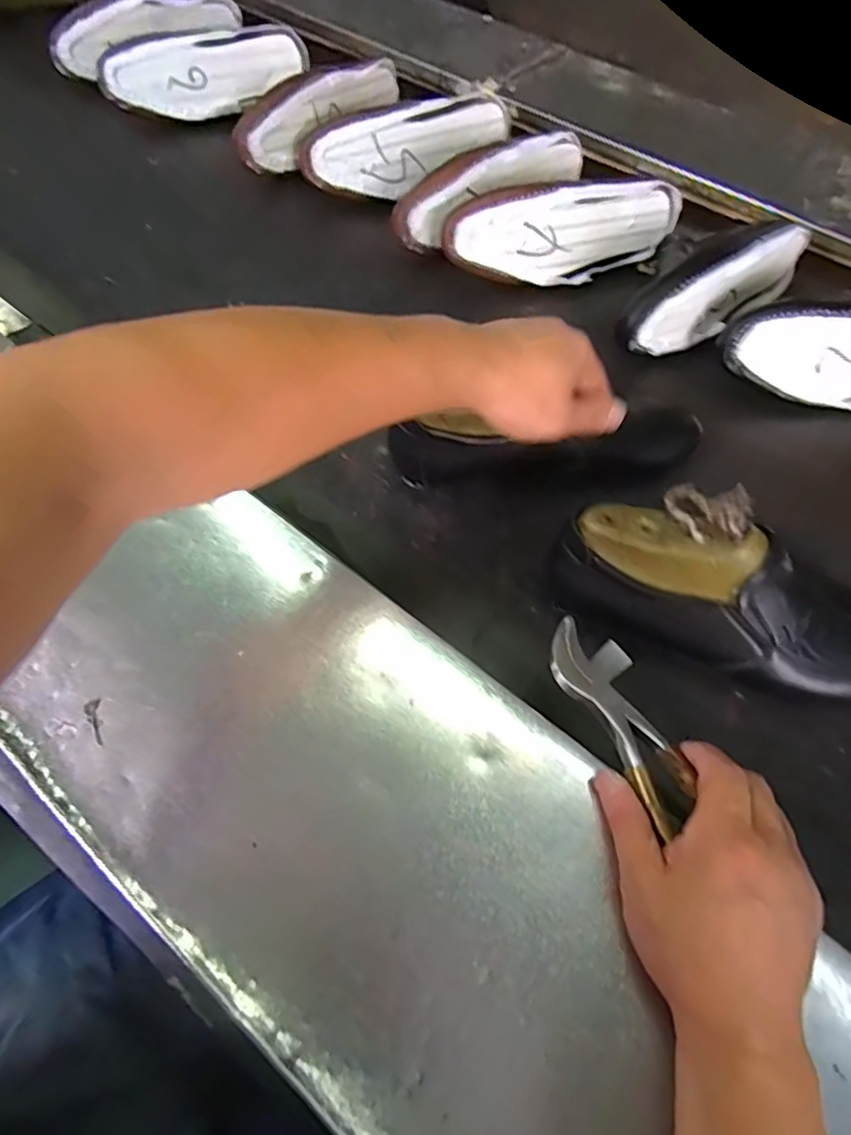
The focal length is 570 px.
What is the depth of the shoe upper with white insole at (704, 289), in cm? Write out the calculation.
Edge pixels: (624, 342), (806, 231)
Physical size: about 21.5 cm
Size in the image = sqrt((806 - 624)^2 + (342 - 231)^2) = 213 px
Distance from the camera = focal length * physical size / size in the image = 570 * 21.5 / 213 = 57.5 cm
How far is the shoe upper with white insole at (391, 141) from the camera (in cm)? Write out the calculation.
Edge pixels: (303, 175), (510, 122)
Physical size: about 26.3 cm
Size in the image = sqrt((510 - 303)^2 + (175 - 122)^2) = 214 px
Distance from the camera = focal length * physical size / size in the image = 570 * 26.3 / 214 = 70.1 cm
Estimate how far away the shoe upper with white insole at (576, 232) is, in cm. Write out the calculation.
Edge pixels: (441, 244), (676, 225)
Physical size: about 25.9 cm
Size in the image = sqrt((676 - 441)^2 + (244 - 225)^2) = 236 px
Distance from the camera = focal length * physical size / size in the image = 570 * 25.9 / 236 = 62.6 cm
